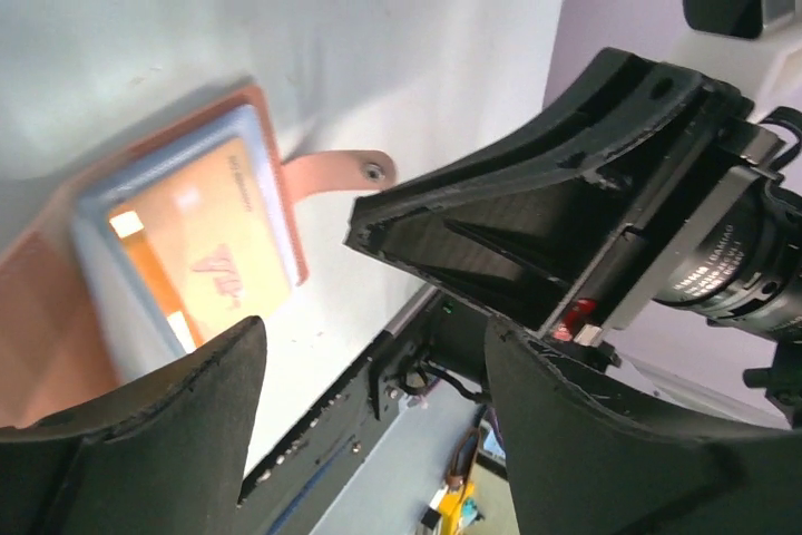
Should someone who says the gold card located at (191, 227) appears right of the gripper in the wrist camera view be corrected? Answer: yes
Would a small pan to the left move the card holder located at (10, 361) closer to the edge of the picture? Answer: no
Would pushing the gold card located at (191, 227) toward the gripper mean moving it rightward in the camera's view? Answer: yes
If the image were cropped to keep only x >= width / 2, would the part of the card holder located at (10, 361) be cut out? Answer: yes
